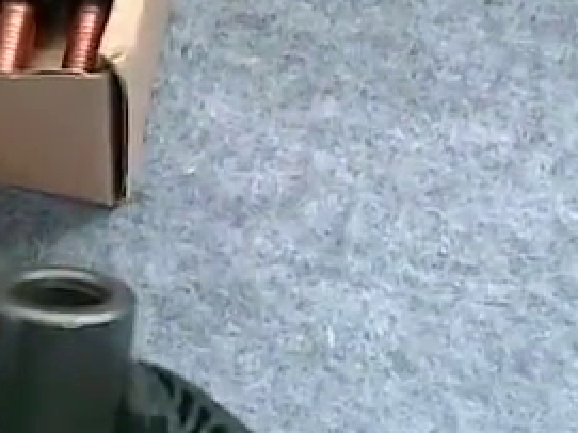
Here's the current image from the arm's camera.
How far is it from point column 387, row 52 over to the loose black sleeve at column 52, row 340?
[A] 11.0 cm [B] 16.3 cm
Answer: B
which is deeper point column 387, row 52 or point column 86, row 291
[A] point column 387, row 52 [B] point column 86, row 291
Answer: A
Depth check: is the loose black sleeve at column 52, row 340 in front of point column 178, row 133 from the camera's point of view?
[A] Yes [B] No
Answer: A
